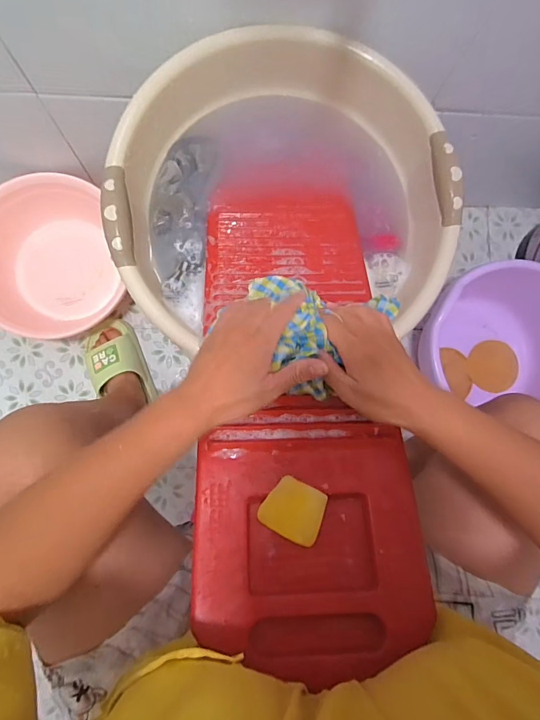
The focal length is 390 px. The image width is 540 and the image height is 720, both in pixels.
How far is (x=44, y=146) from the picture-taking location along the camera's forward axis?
88.9 cm

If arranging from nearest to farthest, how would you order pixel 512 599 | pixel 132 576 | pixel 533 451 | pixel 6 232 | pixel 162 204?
pixel 533 451 < pixel 132 576 < pixel 512 599 < pixel 162 204 < pixel 6 232

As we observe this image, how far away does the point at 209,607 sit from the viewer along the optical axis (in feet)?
1.00

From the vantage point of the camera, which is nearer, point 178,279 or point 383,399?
point 383,399

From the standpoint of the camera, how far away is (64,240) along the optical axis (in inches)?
32.48

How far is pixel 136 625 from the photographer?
36.7cm

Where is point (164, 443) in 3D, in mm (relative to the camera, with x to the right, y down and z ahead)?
(-84, 67, 307)

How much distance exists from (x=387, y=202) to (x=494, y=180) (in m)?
0.69

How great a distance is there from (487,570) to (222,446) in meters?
0.32

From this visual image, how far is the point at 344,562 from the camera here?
0.33 meters

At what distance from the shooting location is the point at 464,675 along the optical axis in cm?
23.7

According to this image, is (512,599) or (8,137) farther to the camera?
(8,137)

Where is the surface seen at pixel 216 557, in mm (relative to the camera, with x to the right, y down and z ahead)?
(-44, 163, 319)

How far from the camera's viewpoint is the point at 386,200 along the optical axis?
0.54m

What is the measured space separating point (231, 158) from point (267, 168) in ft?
0.17

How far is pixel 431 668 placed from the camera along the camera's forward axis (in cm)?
24.9

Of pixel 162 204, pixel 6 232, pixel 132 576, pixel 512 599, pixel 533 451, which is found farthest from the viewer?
pixel 6 232

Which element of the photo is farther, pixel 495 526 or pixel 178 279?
pixel 178 279

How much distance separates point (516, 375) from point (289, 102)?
0.78m

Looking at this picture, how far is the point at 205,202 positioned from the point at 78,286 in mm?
486

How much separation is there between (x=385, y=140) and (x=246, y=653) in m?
0.61

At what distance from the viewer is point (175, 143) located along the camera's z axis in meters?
0.52

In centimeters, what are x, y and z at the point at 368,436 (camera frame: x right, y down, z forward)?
(9.4, 7.4, 37.3)
